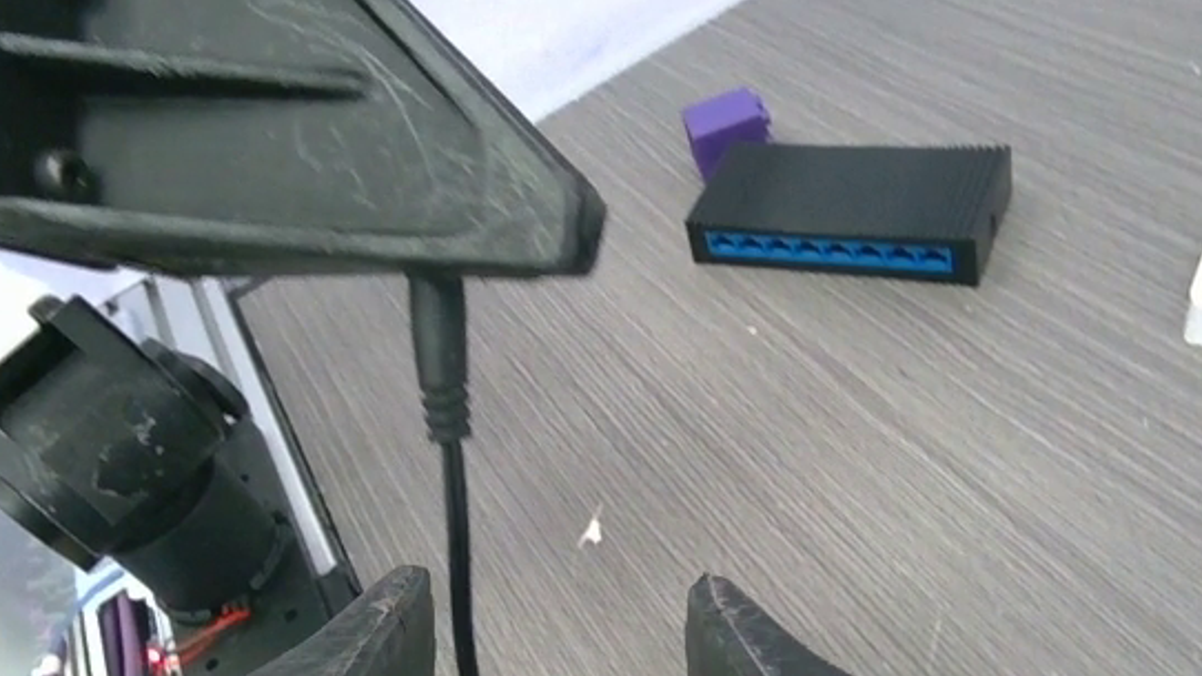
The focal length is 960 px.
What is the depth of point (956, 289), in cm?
42.7
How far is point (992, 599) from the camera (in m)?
0.334
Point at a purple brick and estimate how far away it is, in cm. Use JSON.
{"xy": [728, 120], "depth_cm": 50.6}
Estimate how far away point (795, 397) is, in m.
0.419
